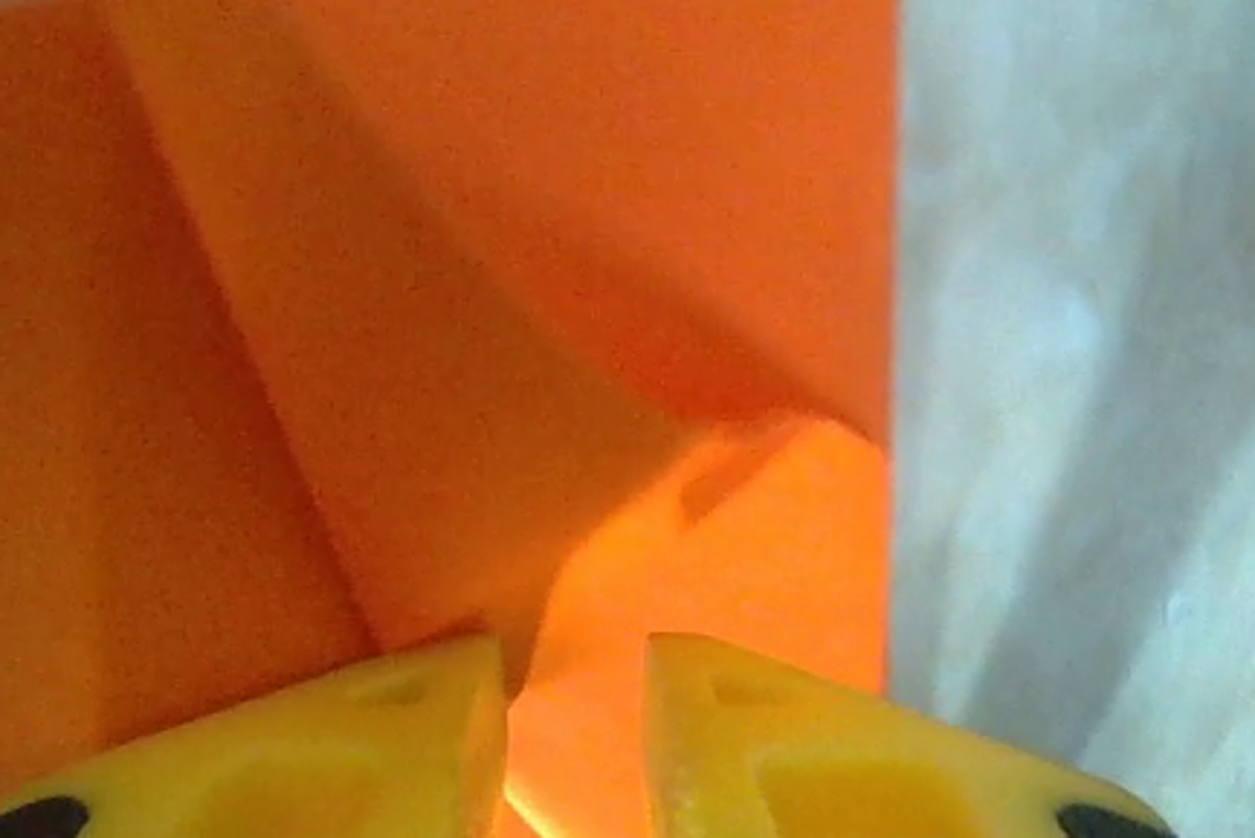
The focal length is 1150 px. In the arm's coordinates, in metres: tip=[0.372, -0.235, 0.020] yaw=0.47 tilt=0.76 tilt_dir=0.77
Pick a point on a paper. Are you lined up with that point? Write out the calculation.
Paper: at (520, 233)
Where the gripper would land if lowered vertically: (535, 665)
Offset right in the picture: about -0.001 m
Offset up in the picture: about 0.038 m
Picture right, in the arm's axes = (cos(yaw), sin(yaw)) = (cos(0.47), sin(0.47)) = (0.892, 0.453)
Picture up, in the arm's axes = (-sin(yaw), cos(yaw)) = (-0.453, 0.892)
Move = offset right * picture right + offset up * picture up = -0.001 * (0.892, 0.453) + 0.038 * (-0.453, 0.892) = (-0.018, 0.033) m
Goal = tip + move = (0.372, -0.235) + (-0.018, 0.033) = (0.354, -0.202) m
Distance to move = sqrt((-0.018)^2 + 0.033^2) = 0.038 m
Lined up (within 0.02 m)? 0.038 >= 0.02, so no
